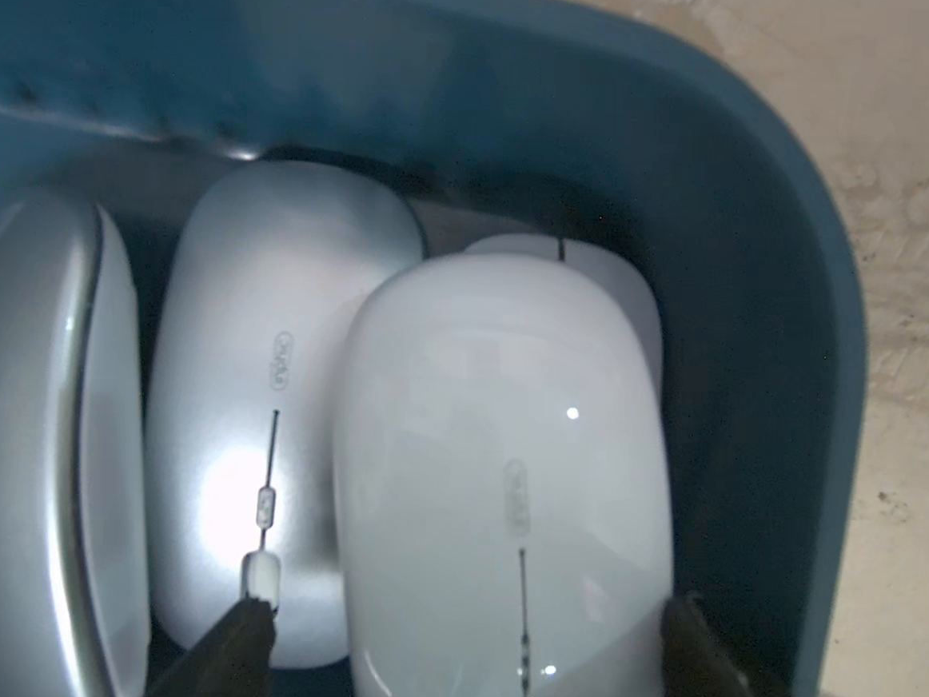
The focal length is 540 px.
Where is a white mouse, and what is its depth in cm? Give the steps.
Position in the image: (501, 471)
Endpoints: (339, 543), (670, 525)
Apparent size = √((670 − 339)² + (543 − 525)²) = 331 px
Physical size ≈ 5.7 cm
Depth = focal length × physical size ÷ apparent size = 540 × 5.7 ÷ 331 = 9.3 cm
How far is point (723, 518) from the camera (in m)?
0.102
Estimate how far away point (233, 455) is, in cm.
11.1
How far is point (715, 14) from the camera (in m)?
0.148
